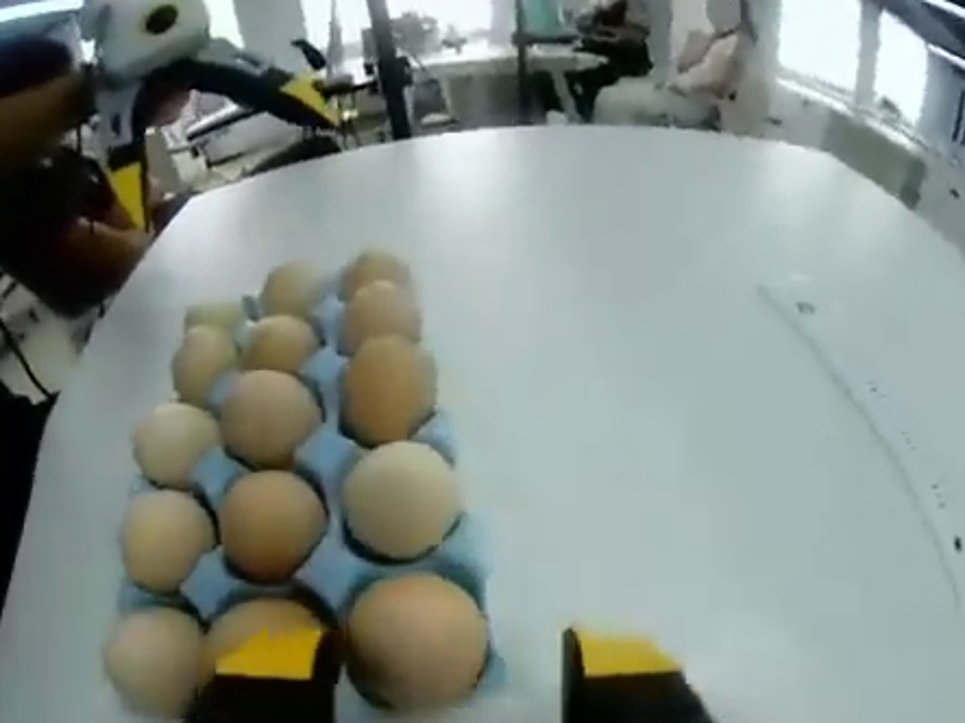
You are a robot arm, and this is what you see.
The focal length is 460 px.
Picture the camera frozen in place: which way must the tan egg near (271, 508) move to reach the horizontal centre of the image?
Answer:
right
The pale egg near (401, 493) narrower than 6 cm?
Answer:
Yes
For the egg tray near (338, 569) to reach the location of the pale egg near (401, 493), what distances along the camera's left/right, up/down and forward/back are needed? Report lengths in cm. Count right and up and forward as positive.
Answer:
[2.0, 2.5, 0.4]
